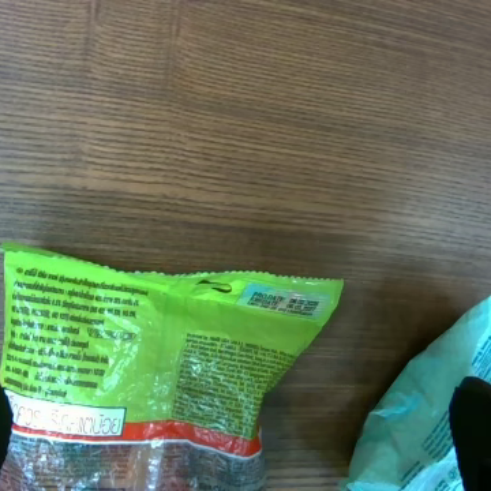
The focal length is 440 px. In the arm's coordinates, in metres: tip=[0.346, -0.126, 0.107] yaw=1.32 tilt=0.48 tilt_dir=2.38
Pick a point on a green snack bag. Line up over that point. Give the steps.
Green snack bag: at (147, 355)
Going straight down, the gripper lands at: (176, 319)
Error right in the picture ≈ -0.012 m
Error up in the picture ≈ -0.013 m
Picture right, in the arm's axes = (cos(yaw), sin(yaw)) = (cos(1.32), sin(1.32)) = (0.248, 0.969)
Picture up, in the arm's axes = (-sin(yaw), cos(yaw)) = (-0.969, 0.248)
Move = error right × picture right + error up × picture up = -0.012 × (0.248, 0.969) + (-0.013) × (-0.969, 0.248) = (0.010, -0.015) m
Target = tip + move = (0.346, -0.126) + (0.010, -0.015) = (0.356, -0.141) m
Length of the move = √(0.010² + (-0.015)²) = 0.018 m
Lined up before the move (within 0.02 m)? 0.018 < 0.02, so yes
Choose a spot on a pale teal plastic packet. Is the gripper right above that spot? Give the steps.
Pale teal plastic packet: at (405, 454)
Going straight down, the gripper lands at: (176, 319)
Error right in the picture ≈ 0.112 m
Error up in the picture ≈ -0.070 m
Picture right, in the arm's axes = (cos(yaw), sin(yaw)) = (cos(1.32), sin(1.32)) = (0.248, 0.969)
Picture up, in the arm's axes = (-sin(yaw), cos(yaw)) = (-0.969, 0.248)
Move = error right × picture right + error up × picture up = 0.112 × (0.248, 0.969) + (-0.070) × (-0.969, 0.248) = (0.096, 0.091) m
Target = tip + move = (0.346, -0.126) + (0.096, 0.091) = (0.442, -0.035) m
Length of the move = √(0.096² + 0.091²) = 0.132 m
Lined up (within 0.02 m)? 0.132 ≥ 0.02, so no
